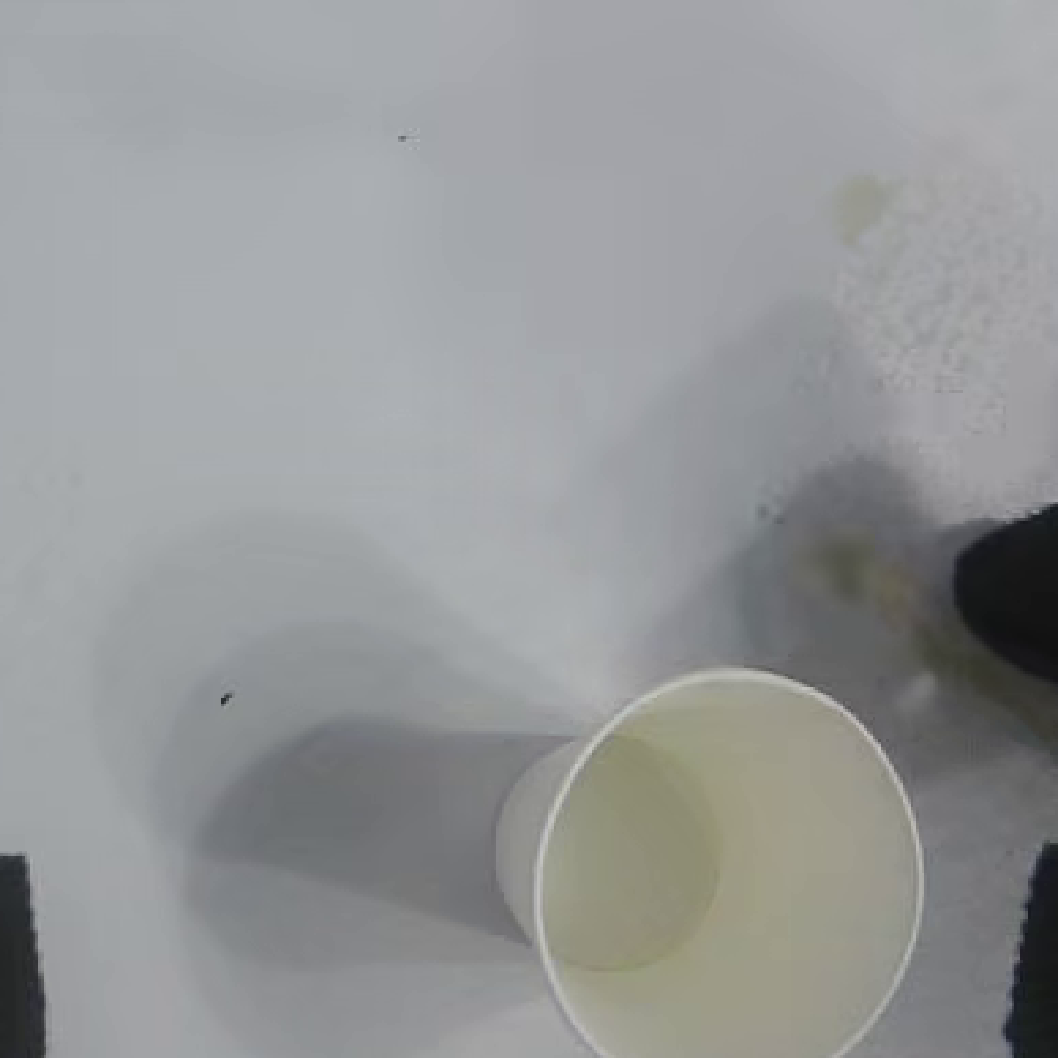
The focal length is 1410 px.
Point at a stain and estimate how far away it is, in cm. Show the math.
Location: (863, 197)
Edge pixels: (836, 228), (881, 180)
Apparent size = √((881 − 836)² + (228 − 180)²) = 66 px
Real size ≈ 1.7 cm
Distance from the camera = focal length × real size ÷ apparent size = 1410 × 1.7 ÷ 66 = 36.3 cm
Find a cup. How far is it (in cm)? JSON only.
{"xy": [710, 873], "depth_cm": 31.4}
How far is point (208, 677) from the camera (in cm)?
29.4
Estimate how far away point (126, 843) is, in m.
0.286
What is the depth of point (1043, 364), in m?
0.348
